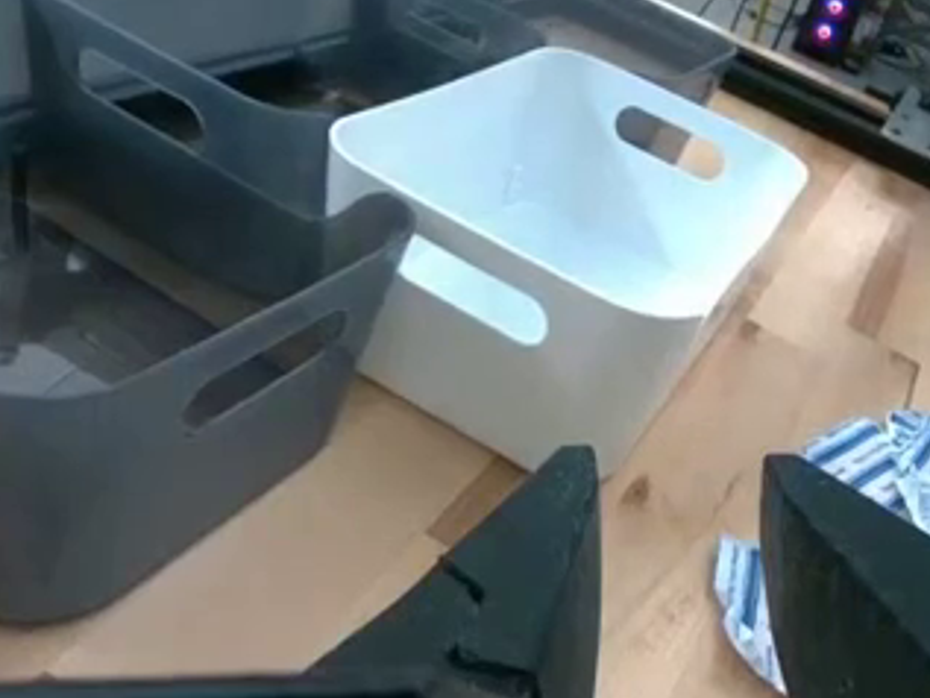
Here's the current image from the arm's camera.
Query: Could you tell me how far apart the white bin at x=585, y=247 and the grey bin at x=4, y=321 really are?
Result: I'd say 252 mm.
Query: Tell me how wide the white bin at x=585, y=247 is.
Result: Maybe 139 mm.
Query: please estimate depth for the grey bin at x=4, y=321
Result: 336 mm, roughly.
